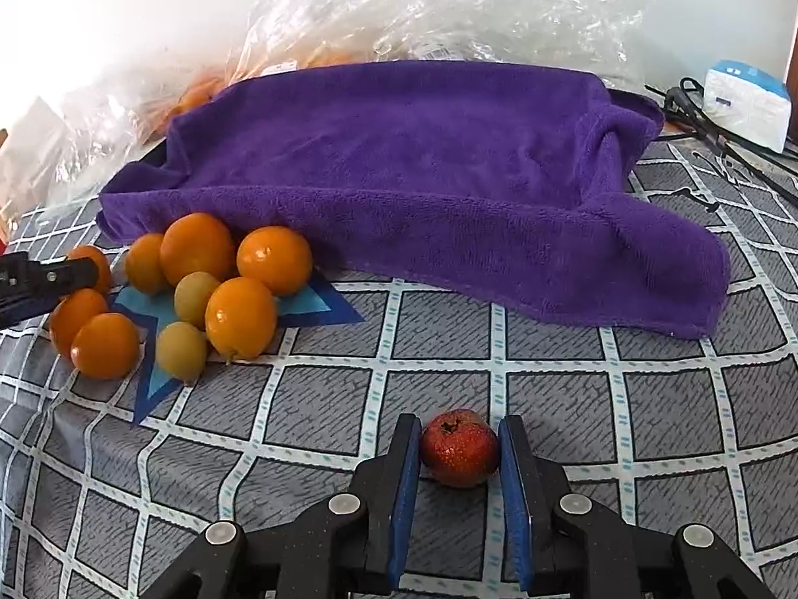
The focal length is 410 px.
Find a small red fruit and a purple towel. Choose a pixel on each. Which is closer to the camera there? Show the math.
Small red fruit: at (459, 448), depth ≈ 10.6 cm
Purple towel: at (424, 171), depth ≈ 22.0 cm
Comparison: 10.6 < 22.0
Closer to the camera: small red fruit
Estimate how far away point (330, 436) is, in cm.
13.0
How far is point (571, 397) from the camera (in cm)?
13.5
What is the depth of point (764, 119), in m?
0.257
